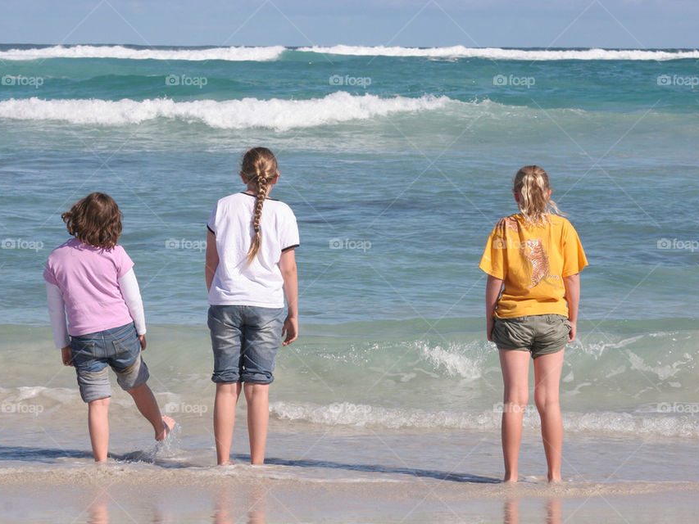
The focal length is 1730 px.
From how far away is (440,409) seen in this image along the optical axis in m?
11.0

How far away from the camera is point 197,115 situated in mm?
39752

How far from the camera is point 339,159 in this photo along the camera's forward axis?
29.8 m

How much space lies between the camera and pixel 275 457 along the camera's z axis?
914 centimetres

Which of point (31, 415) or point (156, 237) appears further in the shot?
point (156, 237)

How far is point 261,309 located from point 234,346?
228 mm

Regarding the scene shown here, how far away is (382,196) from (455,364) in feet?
37.6

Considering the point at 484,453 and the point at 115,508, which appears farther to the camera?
the point at 484,453

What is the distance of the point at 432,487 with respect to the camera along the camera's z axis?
7988 millimetres

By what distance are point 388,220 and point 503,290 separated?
43.5ft

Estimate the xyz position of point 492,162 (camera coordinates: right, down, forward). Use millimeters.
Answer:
(2375, -1659, 28772)

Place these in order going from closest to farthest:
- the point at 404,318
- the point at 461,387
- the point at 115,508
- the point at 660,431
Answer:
the point at 115,508
the point at 660,431
the point at 461,387
the point at 404,318

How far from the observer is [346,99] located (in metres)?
42.3

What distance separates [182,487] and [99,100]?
39.6 m

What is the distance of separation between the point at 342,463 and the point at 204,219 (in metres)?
12.5

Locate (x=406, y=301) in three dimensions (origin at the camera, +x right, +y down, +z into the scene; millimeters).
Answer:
(507, 351, 15255)

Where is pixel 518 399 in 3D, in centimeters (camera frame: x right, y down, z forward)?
(76, 62, 782)

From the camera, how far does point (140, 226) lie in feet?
66.6

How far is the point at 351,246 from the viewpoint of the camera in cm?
1875

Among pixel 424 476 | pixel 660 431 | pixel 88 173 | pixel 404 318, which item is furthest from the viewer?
pixel 88 173

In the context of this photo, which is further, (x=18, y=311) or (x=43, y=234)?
(x=43, y=234)

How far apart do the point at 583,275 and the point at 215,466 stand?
30.0 feet

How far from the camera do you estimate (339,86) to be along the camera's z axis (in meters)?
52.9
